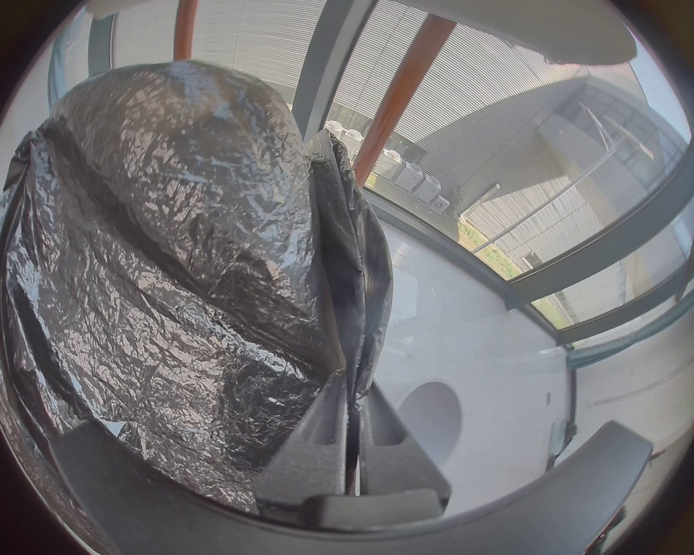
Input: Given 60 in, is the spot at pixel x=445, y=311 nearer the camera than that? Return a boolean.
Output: True
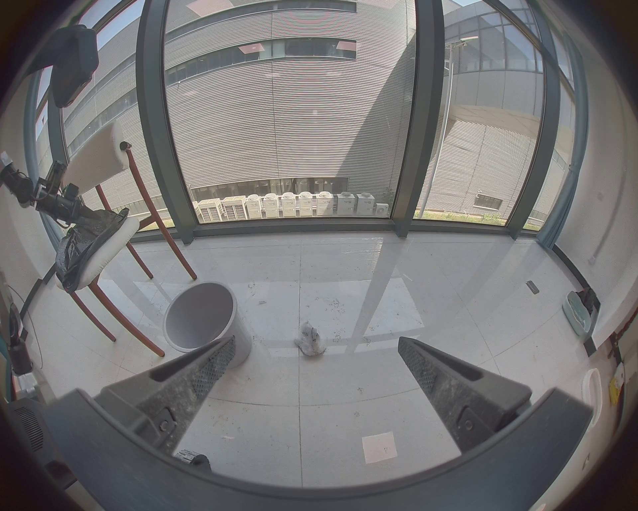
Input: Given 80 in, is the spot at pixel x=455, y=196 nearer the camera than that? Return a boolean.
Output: True
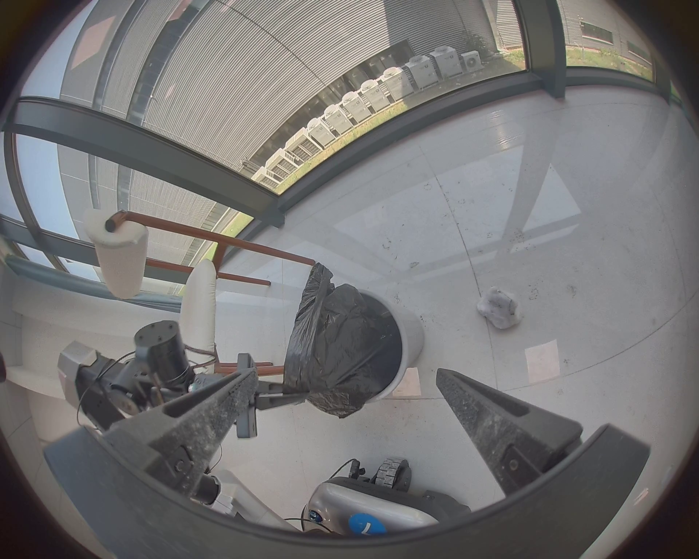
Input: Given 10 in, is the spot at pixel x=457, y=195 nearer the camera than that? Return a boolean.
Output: False
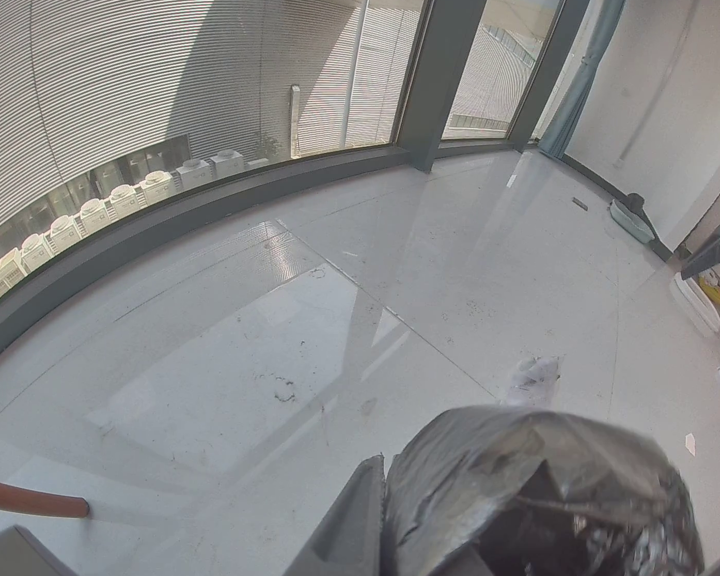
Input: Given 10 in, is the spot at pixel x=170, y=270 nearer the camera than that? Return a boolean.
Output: False
